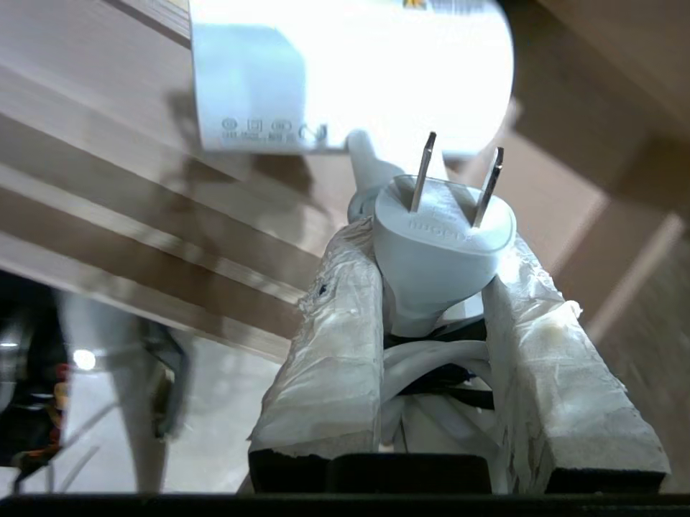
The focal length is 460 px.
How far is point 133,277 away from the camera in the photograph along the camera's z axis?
0.406m

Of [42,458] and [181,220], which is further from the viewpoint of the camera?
[42,458]

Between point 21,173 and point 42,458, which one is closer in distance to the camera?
point 21,173

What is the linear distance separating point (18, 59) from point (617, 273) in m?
0.614

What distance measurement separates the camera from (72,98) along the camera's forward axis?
0.439 meters

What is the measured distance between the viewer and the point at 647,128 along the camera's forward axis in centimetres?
50.7

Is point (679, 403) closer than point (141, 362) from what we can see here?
Yes

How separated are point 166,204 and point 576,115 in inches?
17.97

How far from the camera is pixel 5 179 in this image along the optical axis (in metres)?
0.430

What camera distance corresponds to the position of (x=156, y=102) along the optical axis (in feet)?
1.474

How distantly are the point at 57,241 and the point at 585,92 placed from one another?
0.542 meters

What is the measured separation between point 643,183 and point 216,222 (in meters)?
0.476

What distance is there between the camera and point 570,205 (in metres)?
0.547

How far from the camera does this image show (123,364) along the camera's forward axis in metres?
0.681

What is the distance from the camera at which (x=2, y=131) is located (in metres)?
0.435

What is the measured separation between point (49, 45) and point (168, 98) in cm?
9.9

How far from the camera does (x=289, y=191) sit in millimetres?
497

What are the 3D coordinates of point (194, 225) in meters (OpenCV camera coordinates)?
(-0.149, -0.033, 0.483)

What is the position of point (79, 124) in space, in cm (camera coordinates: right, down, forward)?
(-24.1, -12.3, 44.7)

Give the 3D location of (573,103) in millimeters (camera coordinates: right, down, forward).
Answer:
(261, -177, 501)

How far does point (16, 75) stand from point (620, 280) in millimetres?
614
